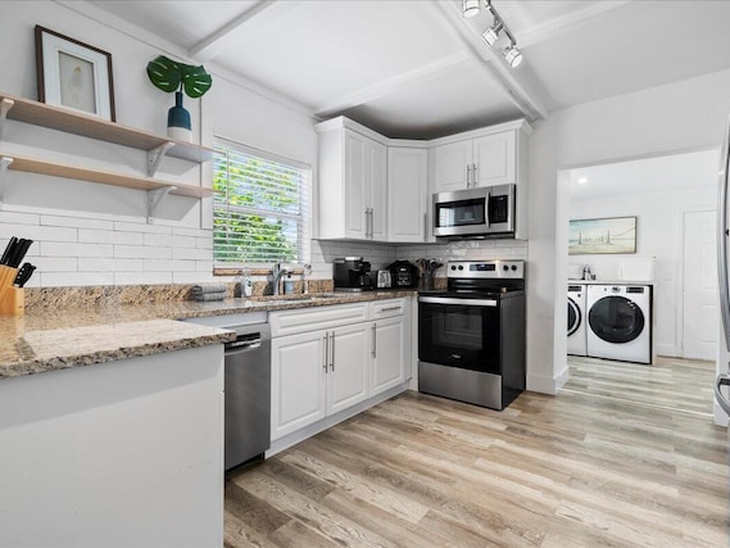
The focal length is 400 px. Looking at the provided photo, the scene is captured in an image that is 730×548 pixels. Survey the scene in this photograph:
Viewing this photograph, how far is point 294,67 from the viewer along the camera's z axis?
274 cm

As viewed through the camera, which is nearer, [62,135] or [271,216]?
[62,135]

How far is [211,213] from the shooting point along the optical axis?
271cm

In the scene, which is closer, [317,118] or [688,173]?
[317,118]

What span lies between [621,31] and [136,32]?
282 centimetres

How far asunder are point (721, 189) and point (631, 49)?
1.49 metres

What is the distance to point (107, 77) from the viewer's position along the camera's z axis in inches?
85.3

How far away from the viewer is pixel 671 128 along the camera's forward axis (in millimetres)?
2921

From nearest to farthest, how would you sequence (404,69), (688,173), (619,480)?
(619,480), (404,69), (688,173)

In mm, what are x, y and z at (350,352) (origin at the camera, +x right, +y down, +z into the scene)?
(-98, 570, 2886)

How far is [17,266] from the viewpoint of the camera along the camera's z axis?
5.76ft

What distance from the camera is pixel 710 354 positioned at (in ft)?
15.6

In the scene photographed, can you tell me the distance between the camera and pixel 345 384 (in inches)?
112

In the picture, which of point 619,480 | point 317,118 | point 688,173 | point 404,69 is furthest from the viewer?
point 688,173

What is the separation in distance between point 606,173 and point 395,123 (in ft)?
8.62

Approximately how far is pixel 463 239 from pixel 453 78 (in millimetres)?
1514

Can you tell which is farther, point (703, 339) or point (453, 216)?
point (703, 339)

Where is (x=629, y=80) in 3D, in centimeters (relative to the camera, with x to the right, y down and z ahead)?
(197, -144, 288)

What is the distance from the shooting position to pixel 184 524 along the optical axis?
1068 mm

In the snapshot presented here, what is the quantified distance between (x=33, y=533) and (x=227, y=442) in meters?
1.25

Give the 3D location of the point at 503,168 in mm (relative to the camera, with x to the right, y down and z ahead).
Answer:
(1200, -907, 3374)

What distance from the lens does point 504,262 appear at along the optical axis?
3605 mm

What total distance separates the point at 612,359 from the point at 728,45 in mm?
3529
